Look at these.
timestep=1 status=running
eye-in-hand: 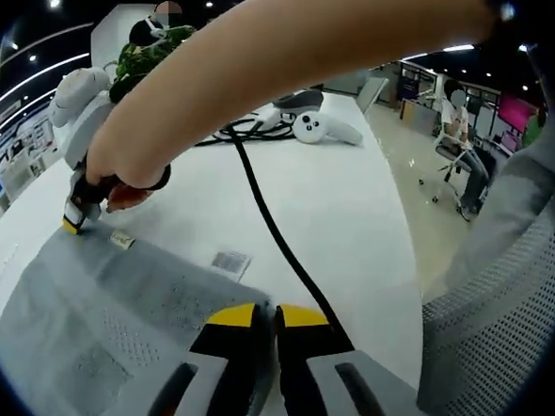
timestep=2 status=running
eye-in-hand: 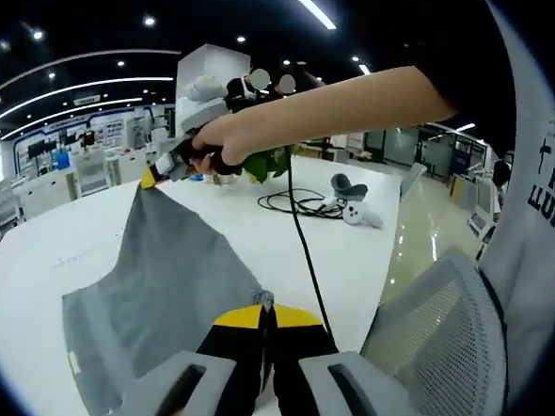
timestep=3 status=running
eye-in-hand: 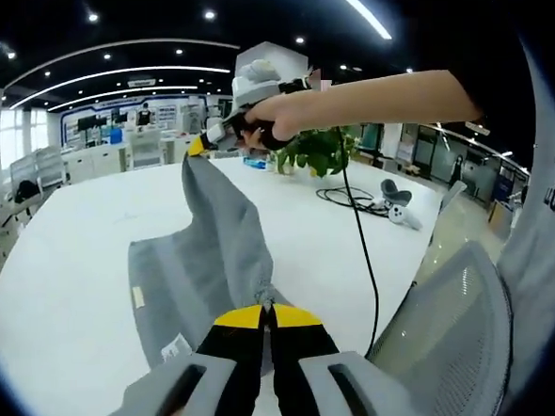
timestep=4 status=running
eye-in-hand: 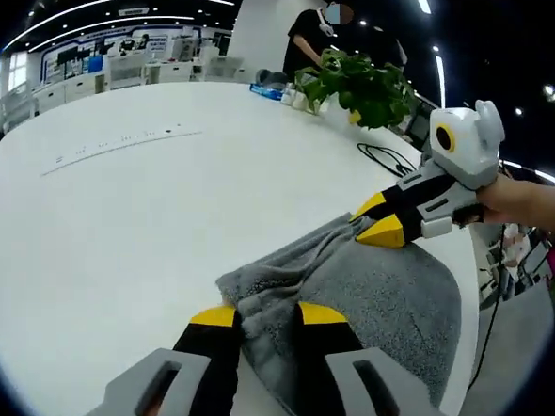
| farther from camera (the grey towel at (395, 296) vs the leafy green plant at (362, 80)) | the leafy green plant |
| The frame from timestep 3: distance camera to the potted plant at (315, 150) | 76.8 cm |
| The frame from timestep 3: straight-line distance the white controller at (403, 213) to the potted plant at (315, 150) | 41.4 cm |
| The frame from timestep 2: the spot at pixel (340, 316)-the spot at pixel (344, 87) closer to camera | the spot at pixel (344, 87) |
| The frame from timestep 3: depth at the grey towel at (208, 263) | 34.1 cm |
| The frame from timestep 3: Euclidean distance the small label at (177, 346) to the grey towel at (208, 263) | 17.4 cm |
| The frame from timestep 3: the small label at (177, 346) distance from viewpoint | 18.3 cm |
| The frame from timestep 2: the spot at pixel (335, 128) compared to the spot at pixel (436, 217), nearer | the spot at pixel (335, 128) |
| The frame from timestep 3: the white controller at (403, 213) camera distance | 59.1 cm |
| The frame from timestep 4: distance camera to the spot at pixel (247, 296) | 11.1 cm |
